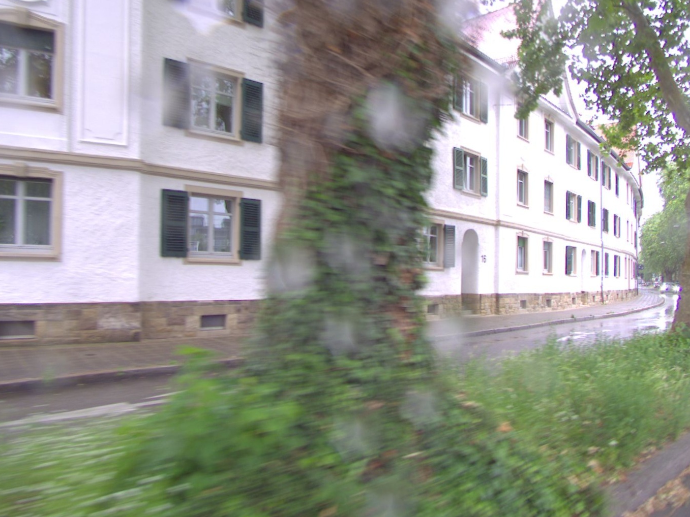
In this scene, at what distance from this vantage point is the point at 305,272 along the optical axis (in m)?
2.83

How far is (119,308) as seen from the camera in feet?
35.3

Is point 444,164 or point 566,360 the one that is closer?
point 566,360

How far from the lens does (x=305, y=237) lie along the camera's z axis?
9.51ft

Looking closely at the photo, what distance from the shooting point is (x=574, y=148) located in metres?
29.6

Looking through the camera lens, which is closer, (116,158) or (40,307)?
(40,307)

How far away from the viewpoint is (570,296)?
90.7ft

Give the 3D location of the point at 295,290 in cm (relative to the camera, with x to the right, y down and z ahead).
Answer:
(-28, 17, 284)

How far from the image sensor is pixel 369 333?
13.0 meters

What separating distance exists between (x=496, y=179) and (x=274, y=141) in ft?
64.9

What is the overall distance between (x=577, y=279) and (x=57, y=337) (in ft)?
87.4

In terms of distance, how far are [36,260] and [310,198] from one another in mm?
9495

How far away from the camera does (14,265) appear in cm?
1008

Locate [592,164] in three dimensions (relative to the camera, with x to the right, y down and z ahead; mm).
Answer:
(15203, -5548, 31281)

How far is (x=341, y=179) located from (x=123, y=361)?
7.11m

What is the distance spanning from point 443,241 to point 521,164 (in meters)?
7.00

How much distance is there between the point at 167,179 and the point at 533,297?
1772cm

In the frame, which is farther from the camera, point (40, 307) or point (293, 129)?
point (40, 307)

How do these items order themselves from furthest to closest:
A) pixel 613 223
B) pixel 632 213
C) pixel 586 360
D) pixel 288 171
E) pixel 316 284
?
pixel 632 213
pixel 613 223
pixel 586 360
pixel 288 171
pixel 316 284

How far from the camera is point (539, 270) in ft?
79.9

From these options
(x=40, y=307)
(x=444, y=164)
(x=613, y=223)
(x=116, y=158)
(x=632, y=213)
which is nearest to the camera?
(x=40, y=307)

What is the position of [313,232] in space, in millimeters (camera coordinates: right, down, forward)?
(-179, -141, 2867)

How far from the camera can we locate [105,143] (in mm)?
10824
